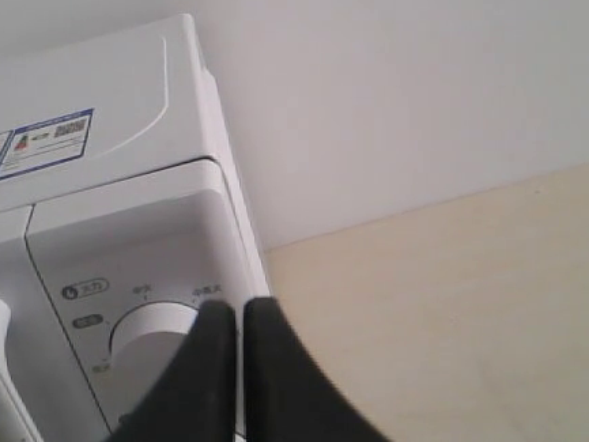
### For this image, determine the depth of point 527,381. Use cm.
49.7

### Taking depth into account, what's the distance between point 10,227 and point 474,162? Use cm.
50.6

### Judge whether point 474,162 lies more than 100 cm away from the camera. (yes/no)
No.

